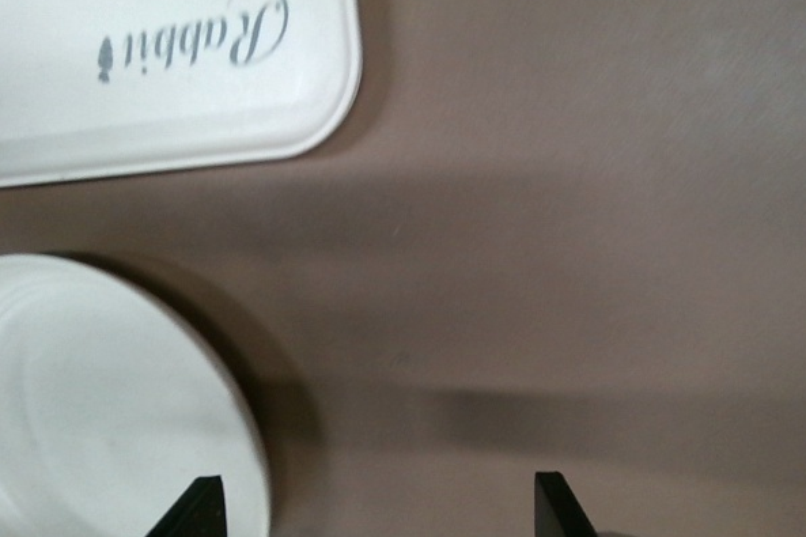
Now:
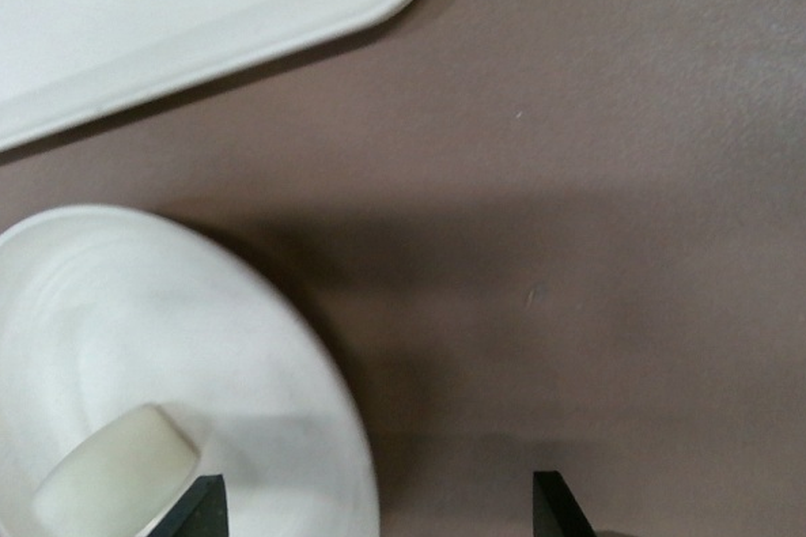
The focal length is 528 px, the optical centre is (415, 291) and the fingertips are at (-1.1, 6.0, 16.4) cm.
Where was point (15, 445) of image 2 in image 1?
out of view
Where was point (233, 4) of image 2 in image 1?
[182, 110]
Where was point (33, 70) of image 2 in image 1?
[4, 125]
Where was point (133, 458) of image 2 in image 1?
[78, 467]
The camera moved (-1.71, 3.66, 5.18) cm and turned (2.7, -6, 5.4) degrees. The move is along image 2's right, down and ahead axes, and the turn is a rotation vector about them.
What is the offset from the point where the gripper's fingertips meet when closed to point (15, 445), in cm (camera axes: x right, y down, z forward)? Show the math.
Match in image 1: out of view, so can't triangulate
Depth ≈ 23.7 cm
Right of the camera ≈ -18.2 cm
Down from the camera ≈ 7.0 cm
From the fingertips = (right, down, depth) - fingertips = (-18.2, 7.0, 23.7) - (-1.1, 6.0, 16.4) = (-17.1, 1.0, 7.3) cm
Would closing now pinch that exact spot? no
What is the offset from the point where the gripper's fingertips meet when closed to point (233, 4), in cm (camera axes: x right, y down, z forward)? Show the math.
Match in image 1: (182, 110)
Lens distortion: small
With the camera's turn undone = (182, 110) rotated by (-2.7, 6, -5.4) degrees = (234, 163)
Parallax in y = 163 - 4 = 159 px
Pixels from centre = 163 - 291 = -128 px
Depth = (focal length * move down - pixels from centre * move ahead) / parallax = (528 * 3.66 - (-128) * 5.18) / 159 = (1932.48 - (-663.04)) / 159 = 2595.52 / 159 = 16.3 cm
Right of the camera ≈ -5.7 cm
Down from the camera ≈ -9.0 cm
From the fingertips = (right, down, depth) - fingertips = (-5.7, -9.0, 16.3) - (-1.1, 6.0, 16.4) = (-4.6, -15.0, -0.1) cm
Would closing now pinch that exact spot? no
